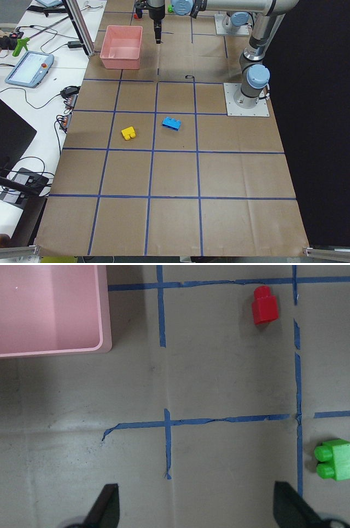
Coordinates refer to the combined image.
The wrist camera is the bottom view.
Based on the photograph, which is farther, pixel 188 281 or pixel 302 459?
pixel 302 459

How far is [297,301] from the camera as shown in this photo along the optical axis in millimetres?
446

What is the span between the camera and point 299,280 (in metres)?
0.443

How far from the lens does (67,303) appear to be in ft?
1.410

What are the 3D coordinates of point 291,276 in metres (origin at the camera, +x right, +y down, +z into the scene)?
(0.198, -0.207, 0.442)

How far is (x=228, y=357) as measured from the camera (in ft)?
1.470

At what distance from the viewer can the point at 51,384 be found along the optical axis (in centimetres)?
43.9

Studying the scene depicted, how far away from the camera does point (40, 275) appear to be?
0.425 meters

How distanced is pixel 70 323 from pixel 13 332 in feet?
0.322

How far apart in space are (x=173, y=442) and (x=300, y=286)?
35.5 centimetres

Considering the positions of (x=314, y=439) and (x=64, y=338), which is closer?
(x=64, y=338)

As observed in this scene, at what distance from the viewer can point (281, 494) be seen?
135 mm

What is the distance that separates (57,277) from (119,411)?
249 mm

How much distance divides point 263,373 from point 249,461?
163 millimetres

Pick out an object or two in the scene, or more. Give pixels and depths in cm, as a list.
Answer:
- red block (264, 305): 41.3 cm
- green block (332, 459): 43.7 cm

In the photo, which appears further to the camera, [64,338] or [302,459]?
[302,459]

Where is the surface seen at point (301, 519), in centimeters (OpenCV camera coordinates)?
(5.5, 5.6, 11.3)

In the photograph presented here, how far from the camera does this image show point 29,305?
1.402ft
